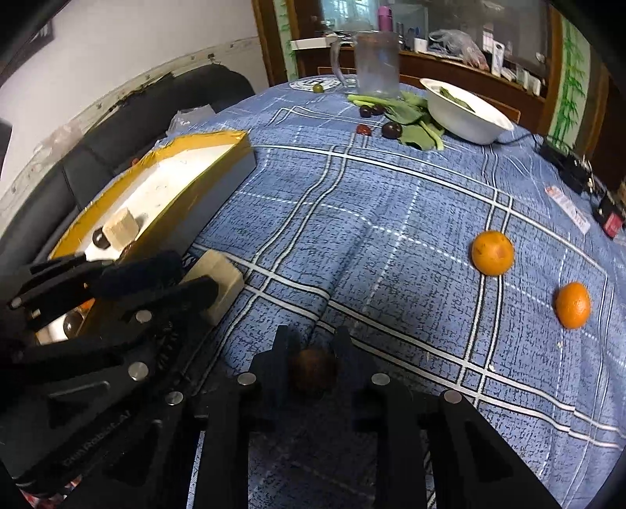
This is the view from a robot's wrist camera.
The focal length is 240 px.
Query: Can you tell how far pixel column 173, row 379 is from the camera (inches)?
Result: 4.7 inches
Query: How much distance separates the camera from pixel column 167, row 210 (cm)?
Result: 14.4 centimeters
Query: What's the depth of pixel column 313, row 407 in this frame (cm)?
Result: 10.7 centimeters
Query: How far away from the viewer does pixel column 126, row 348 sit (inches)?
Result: 2.4 inches
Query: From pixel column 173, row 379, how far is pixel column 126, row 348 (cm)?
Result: 7.4 centimeters
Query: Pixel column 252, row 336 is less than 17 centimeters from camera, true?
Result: yes
